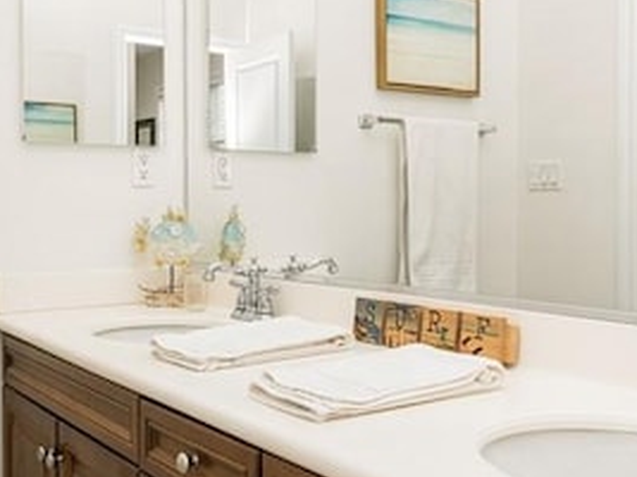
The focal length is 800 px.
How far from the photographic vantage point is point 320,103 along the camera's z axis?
6.09 feet

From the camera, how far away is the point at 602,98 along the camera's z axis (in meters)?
1.27

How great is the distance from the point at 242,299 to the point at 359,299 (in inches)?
16.6

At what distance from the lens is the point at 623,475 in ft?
3.43

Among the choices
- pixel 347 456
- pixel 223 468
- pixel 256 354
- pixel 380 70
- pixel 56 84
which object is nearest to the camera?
pixel 347 456

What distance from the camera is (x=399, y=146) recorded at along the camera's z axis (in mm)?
1628

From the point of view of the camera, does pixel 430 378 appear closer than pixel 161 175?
Yes

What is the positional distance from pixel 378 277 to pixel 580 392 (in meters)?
0.62

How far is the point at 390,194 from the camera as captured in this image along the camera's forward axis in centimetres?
166

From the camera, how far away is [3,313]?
2.00 m

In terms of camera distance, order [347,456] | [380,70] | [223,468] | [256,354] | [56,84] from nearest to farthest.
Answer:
[347,456]
[223,468]
[256,354]
[380,70]
[56,84]

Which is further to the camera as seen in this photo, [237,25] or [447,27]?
[237,25]

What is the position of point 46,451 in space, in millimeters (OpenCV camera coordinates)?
(-575, 449, 1716)

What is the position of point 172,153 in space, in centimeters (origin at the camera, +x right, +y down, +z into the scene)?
(-42, -25, 228)

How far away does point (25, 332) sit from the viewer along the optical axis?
1.81m

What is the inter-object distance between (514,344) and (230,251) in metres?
1.00

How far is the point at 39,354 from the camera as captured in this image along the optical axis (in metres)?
1.77

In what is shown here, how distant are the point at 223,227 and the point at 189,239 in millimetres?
99

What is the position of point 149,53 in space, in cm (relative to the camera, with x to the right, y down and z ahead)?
(-48, -52, 221)

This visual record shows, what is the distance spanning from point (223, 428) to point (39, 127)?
1229mm

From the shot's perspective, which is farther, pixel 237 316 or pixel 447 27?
pixel 237 316

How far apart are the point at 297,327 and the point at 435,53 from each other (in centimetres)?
60

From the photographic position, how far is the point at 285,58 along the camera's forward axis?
198cm
